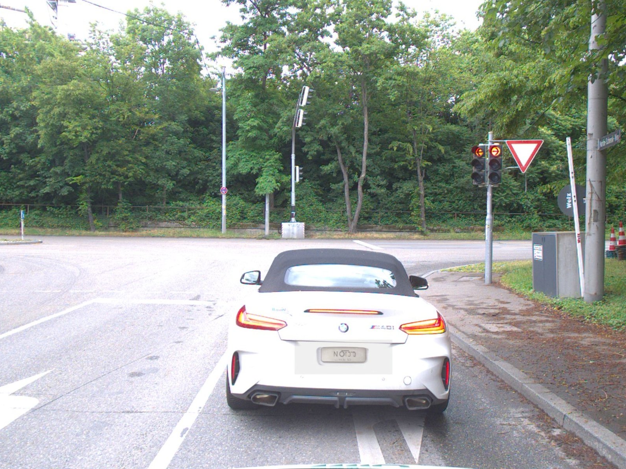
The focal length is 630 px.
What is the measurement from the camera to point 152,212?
41.5 meters

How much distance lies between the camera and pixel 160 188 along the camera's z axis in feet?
142

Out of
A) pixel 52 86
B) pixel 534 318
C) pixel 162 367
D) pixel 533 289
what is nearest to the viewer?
pixel 162 367

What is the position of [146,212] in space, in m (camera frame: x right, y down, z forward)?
(-10.71, -1.34, 40.96)

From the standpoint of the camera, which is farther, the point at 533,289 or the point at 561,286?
the point at 533,289

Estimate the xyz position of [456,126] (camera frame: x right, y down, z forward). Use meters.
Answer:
(9.90, -7.16, 43.44)

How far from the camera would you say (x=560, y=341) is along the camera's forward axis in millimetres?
8187

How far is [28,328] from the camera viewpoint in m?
9.00

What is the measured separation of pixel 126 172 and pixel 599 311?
33.1 meters

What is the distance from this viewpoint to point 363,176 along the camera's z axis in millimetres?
39438

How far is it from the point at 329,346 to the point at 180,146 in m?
37.1

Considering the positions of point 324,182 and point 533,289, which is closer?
point 533,289

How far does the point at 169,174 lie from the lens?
43.6 m

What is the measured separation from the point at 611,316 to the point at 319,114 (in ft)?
107

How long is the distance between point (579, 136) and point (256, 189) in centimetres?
2246

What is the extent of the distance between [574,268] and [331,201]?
3224cm

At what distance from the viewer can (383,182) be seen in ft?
131

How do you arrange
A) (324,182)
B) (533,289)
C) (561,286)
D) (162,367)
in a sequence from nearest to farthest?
1. (162,367)
2. (561,286)
3. (533,289)
4. (324,182)

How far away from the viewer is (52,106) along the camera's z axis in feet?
121

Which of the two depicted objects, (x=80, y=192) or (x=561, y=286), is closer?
(x=561, y=286)

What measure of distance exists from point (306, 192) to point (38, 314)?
3129 cm

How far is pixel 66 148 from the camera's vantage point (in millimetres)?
38146

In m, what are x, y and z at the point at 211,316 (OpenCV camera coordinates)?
(-1.70, 1.31, 10.64)
